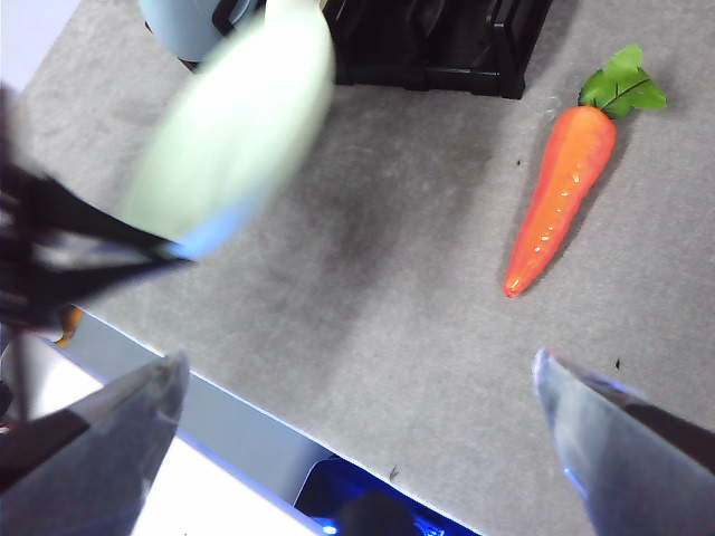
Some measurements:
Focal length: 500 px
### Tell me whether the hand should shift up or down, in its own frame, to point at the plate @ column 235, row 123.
Up.

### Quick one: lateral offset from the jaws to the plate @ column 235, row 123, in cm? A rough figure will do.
9 cm left.

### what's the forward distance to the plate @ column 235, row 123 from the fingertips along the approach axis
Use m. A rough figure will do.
About 0.25 m.

